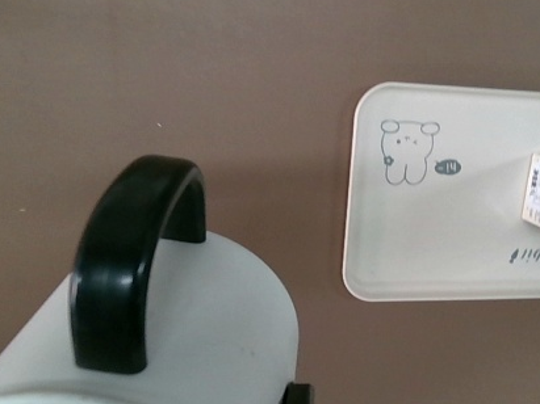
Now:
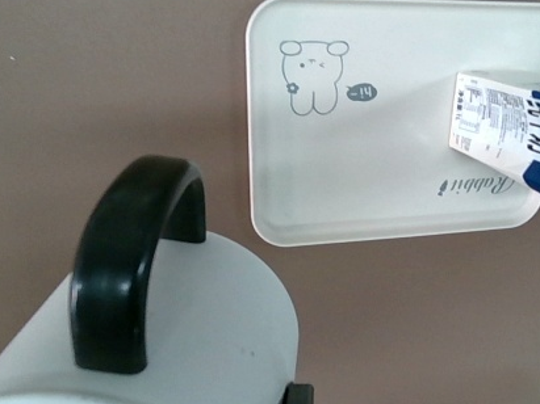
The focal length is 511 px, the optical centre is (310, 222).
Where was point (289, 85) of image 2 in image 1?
[386, 158]
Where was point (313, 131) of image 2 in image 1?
[403, 199]
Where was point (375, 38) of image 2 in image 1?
[462, 121]
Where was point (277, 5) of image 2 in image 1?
[383, 91]
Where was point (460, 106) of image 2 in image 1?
[534, 184]
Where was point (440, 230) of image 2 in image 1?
[510, 295]
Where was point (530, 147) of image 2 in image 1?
out of view
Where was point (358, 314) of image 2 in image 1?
[428, 369]
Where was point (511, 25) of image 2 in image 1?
out of view
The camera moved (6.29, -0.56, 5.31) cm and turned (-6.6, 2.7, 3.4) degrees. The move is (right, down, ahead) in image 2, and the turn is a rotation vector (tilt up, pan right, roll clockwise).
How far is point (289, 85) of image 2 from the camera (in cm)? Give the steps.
Match in image 1: (386, 158)
Lens distortion: small
Corrected for the turn = (386, 158) rotated by (6.6, -2.7, -3.4) degrees = (357, 94)
Disparity in x = 357 - 289 = 68 px
Pixels from centre = 357 - 310 = 47 px
Depth = (focal length * move right - pixels from centre * move ahead) / disparity = (511 * 6.29 - 47 * 5.31) / 68 = (3214.19 - 249.57) / 68 = 2964.62 / 68 = 43.6 cm
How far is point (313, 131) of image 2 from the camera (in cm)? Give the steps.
Match in image 1: (403, 199)
Lens distortion: small
Corrected for the turn = (403, 199) rotated by (6.6, -2.7, -3.4) degrees = (376, 135)
Disparity in x = 376 - 313 = 63 px
Pixels from centre = 376 - 310 = 66 px
Depth = (focal length * move right - pixels from centre * move ahead) / disparity = (511 * 6.29 - 66 * 5.31) / 63 = (3214.19 - 350.46) / 63 = 2863.73 / 63 = 45.5 cm
